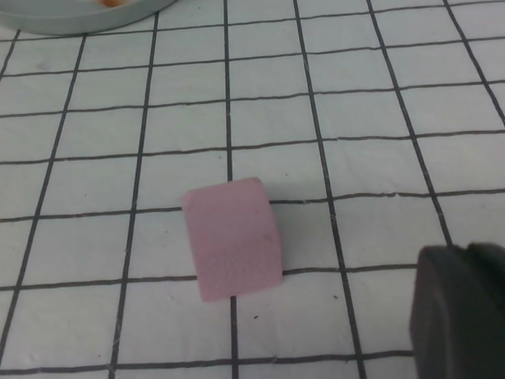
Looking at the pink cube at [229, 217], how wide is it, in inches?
1.4 inches
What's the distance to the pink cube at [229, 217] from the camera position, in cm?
25.6 centimeters
